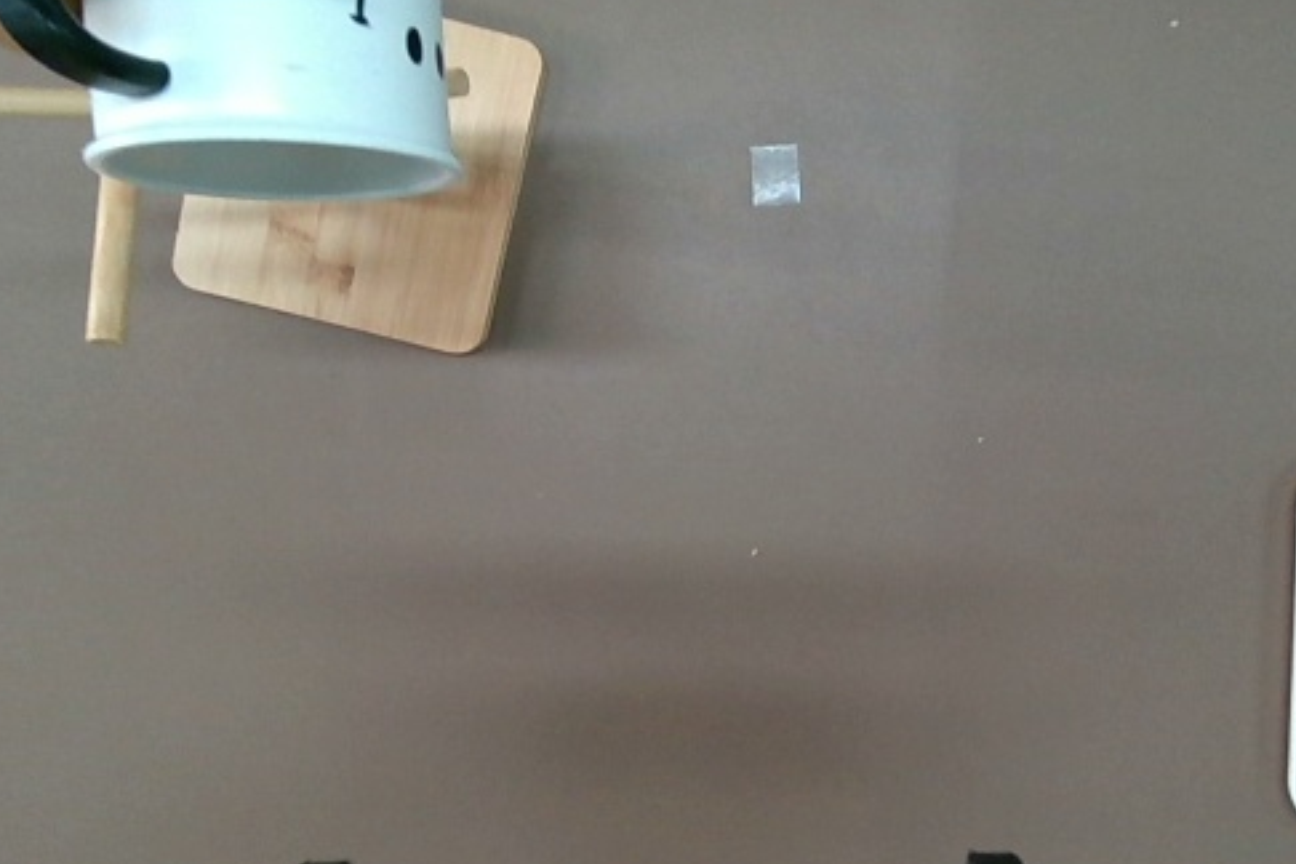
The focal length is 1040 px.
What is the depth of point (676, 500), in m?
0.55
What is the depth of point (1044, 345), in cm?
54.2
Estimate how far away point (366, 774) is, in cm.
56.7
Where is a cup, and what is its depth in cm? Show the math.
Position in the image: (254, 52)
Endpoints: (4, 18), (441, 18)
Apparent span = 441 − 4 = 437 px
Real span ≈ 10.3 cm
Distance from the camera = focal length × real span ÷ apparent span = 1040 × 10.3 ÷ 437 = 24.5 cm
